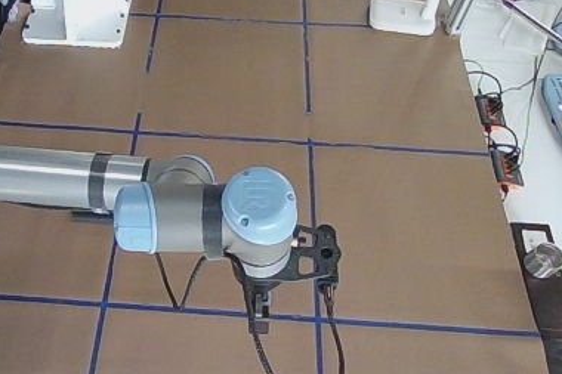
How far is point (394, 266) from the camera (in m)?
1.066
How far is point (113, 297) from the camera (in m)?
1.029
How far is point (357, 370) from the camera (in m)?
0.956
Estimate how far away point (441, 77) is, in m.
1.355
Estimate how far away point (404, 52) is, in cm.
140.4
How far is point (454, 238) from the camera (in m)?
1.100
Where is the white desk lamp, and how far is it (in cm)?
(391, 14), 145.2 cm
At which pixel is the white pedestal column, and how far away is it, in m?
(76, 0), 1.381 m
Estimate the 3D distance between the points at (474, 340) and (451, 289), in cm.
9.9
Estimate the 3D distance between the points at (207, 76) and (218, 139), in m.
0.199
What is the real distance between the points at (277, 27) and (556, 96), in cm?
74.6
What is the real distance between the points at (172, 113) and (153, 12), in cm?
36.2
